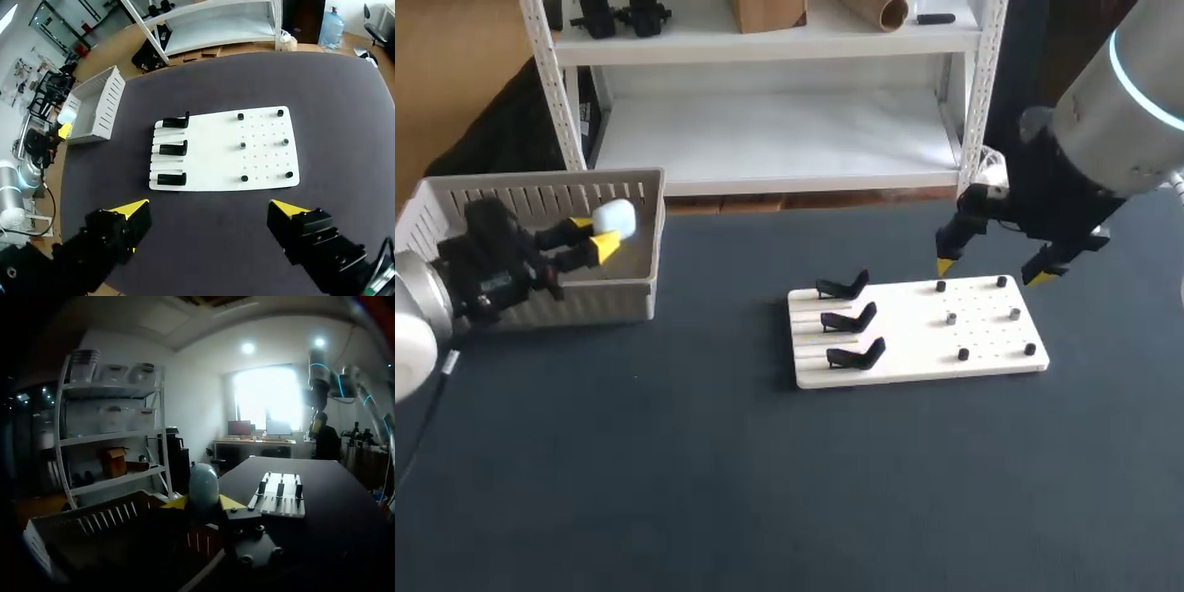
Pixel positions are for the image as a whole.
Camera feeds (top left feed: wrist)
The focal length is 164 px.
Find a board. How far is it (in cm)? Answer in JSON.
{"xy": [223, 148], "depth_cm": 31.1}
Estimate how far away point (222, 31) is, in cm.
130.4
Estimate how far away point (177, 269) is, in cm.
26.2
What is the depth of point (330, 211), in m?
0.23
